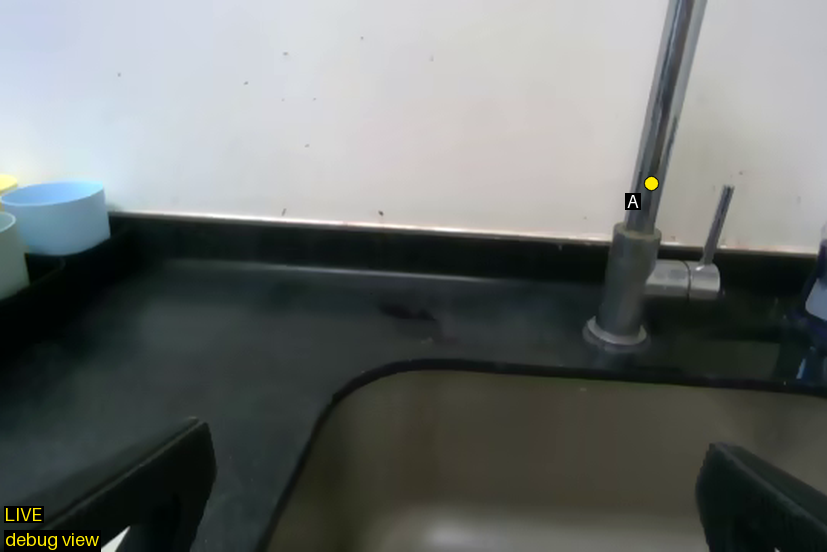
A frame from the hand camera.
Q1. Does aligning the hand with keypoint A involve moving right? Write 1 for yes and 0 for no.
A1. 1

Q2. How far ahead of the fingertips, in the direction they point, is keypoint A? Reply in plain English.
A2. Estimated 296 mm.

